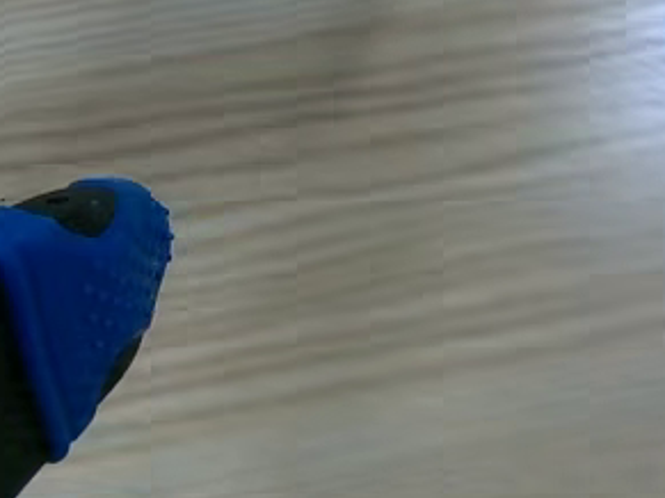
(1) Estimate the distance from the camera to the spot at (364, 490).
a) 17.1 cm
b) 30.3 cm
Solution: a) 17.1 cm
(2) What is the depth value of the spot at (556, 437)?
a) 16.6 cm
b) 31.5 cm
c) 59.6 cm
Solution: a) 16.6 cm
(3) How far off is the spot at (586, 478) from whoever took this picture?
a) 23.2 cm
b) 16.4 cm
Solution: b) 16.4 cm
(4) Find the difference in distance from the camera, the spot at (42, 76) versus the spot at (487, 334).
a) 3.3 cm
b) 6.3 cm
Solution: a) 3.3 cm
